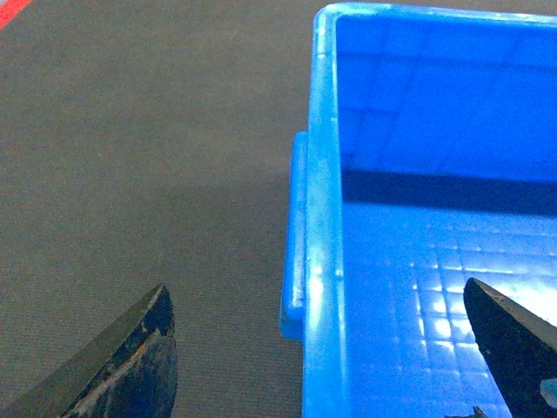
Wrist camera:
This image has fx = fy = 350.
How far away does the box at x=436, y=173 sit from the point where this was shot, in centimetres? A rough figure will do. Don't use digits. thirty-seven centimetres
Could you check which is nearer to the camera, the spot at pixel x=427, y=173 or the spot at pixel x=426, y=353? the spot at pixel x=426, y=353
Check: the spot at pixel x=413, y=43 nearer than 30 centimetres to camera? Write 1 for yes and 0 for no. 1
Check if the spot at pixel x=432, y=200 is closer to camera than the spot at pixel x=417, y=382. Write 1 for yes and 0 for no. 0
